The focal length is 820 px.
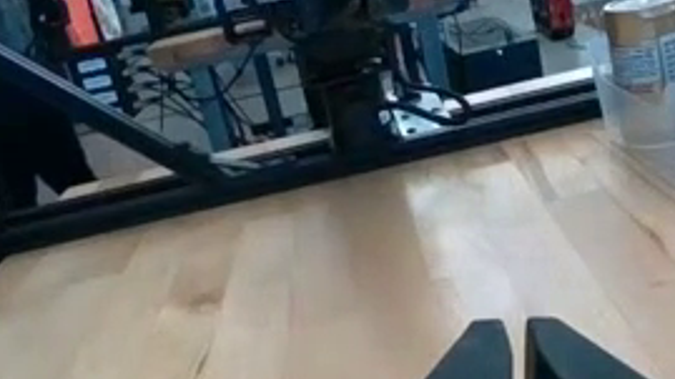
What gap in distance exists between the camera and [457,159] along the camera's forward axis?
2.291 feet

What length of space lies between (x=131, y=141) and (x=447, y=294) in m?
0.371

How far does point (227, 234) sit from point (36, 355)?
176mm

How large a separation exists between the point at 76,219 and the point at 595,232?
458 millimetres

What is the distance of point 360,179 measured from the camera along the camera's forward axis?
708 millimetres

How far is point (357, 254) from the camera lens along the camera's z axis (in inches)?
21.98

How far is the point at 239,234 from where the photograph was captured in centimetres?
64.9

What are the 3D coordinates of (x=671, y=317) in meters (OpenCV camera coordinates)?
(0.170, 0.065, 0.393)

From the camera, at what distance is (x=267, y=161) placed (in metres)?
0.745

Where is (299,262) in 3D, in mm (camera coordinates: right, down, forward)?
(-24, 51, 573)

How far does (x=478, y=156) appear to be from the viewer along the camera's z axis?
69.3cm

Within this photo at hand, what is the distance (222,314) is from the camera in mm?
521

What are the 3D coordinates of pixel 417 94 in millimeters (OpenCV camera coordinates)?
(79, -90, 771)

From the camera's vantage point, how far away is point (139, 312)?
21.86 inches

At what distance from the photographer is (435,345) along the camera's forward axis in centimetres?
42.5

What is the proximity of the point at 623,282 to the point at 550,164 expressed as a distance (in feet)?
0.679

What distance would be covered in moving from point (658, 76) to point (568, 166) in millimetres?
98
